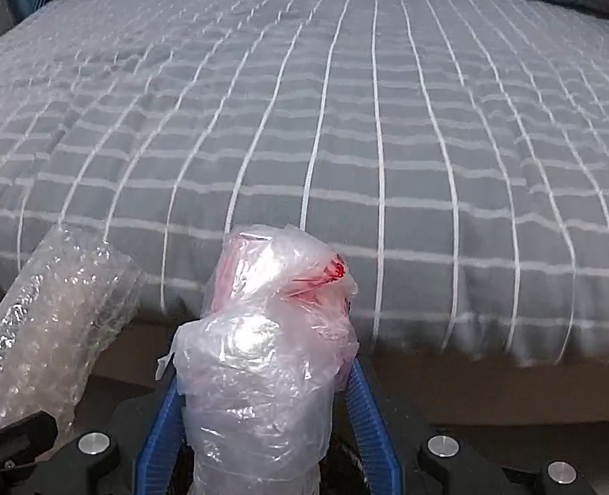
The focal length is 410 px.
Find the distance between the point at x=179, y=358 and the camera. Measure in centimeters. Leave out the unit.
10.0
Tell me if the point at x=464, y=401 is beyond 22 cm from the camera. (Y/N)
Y.
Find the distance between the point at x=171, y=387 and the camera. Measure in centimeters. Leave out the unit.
9.7
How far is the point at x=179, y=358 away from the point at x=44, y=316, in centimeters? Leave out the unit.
9.9
